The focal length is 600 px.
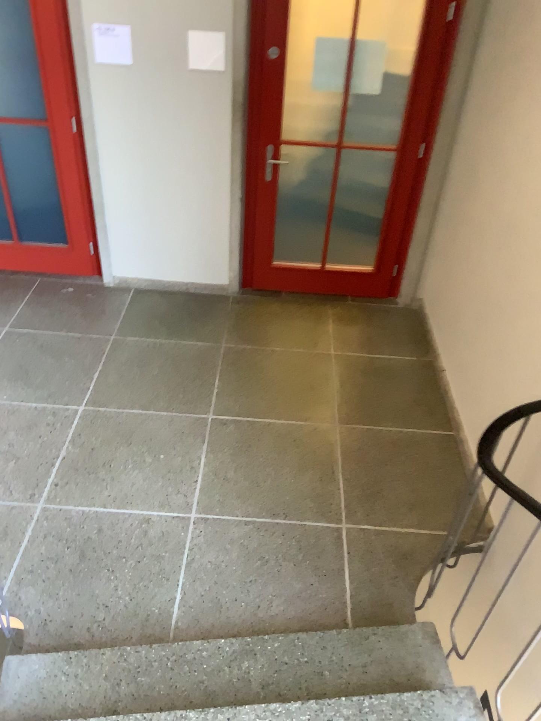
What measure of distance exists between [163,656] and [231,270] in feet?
9.02

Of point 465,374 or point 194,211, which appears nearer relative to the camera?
point 465,374

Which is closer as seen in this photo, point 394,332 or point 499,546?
point 499,546

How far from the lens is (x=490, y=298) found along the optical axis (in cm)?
305

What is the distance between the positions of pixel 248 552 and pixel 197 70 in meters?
2.71

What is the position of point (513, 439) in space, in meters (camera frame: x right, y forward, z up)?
(0.97, 2.37, -0.35)

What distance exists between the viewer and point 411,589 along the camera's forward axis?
2592 mm

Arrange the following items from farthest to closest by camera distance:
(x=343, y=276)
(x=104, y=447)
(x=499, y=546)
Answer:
(x=343, y=276) → (x=104, y=447) → (x=499, y=546)

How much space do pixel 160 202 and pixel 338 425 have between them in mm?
1937

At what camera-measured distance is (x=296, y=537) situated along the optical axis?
9.11 feet

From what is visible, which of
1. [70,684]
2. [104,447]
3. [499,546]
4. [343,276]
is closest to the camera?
[70,684]

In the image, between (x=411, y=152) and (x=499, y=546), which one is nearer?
(x=499, y=546)

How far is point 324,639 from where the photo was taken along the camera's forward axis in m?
2.28

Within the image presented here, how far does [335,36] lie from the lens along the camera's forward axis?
3443mm

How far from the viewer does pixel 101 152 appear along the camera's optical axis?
3.84 meters

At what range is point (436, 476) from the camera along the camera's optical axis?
123 inches

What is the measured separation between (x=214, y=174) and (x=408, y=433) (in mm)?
2064

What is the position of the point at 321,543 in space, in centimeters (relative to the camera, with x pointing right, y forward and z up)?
(24, 276, -89)

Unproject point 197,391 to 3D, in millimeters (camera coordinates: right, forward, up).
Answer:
(-428, 3533, -230)

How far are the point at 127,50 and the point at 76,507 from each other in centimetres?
256

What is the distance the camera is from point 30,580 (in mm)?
2551

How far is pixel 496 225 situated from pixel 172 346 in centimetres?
206

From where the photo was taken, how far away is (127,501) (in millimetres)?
2879
